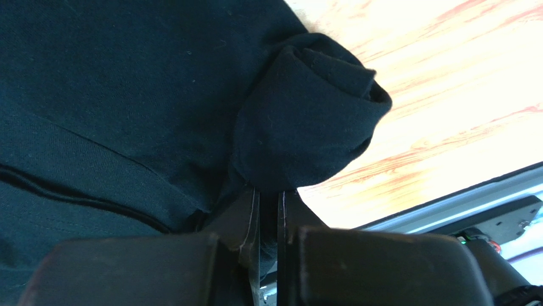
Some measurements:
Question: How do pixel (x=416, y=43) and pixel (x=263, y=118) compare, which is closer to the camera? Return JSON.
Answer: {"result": "pixel (x=263, y=118)"}

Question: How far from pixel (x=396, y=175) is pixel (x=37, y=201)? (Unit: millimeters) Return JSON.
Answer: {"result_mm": 227}

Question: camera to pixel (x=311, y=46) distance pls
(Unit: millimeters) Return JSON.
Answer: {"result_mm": 128}

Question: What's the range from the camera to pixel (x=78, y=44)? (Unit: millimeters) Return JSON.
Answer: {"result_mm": 107}

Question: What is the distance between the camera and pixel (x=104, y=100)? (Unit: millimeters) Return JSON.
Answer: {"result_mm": 121}

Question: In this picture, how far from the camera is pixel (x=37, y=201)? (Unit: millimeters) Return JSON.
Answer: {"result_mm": 133}

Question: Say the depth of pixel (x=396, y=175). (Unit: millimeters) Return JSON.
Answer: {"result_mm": 212}

